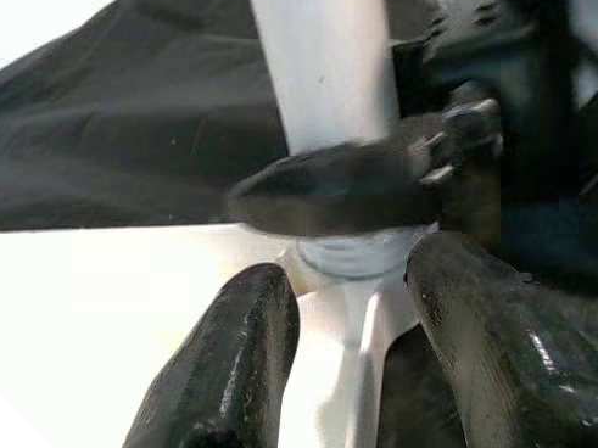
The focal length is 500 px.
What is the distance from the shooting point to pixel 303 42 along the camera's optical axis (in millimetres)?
131

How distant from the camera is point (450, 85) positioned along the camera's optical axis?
0.427 feet

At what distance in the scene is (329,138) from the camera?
0.144 metres

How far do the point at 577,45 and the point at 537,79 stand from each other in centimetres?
1.1

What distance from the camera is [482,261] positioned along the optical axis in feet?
0.267

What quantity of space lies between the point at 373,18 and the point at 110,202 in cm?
21.3

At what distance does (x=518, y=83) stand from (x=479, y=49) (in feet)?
0.043

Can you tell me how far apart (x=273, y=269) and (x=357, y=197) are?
0.042 meters

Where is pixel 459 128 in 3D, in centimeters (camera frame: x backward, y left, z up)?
(-11.8, -3.9, 2.3)

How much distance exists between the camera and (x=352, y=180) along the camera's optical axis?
4.99 inches

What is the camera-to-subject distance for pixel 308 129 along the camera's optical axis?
0.476 feet

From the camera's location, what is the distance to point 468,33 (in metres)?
0.127

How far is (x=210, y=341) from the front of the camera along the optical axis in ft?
0.228

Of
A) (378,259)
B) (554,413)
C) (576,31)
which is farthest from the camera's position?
(378,259)

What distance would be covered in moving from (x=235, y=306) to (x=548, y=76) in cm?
9.3

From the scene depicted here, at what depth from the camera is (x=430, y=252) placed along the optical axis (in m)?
0.091

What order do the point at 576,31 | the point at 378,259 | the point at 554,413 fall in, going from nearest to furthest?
the point at 554,413 → the point at 576,31 → the point at 378,259

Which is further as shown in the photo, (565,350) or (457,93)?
(457,93)

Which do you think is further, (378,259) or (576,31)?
(378,259)

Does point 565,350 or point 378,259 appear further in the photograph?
point 378,259

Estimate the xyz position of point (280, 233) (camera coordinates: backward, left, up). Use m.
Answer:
(-0.147, 0.005, -0.003)

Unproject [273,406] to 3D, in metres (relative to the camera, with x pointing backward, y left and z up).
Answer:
(-0.075, 0.004, -0.027)

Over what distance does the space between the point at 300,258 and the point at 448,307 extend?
0.089m
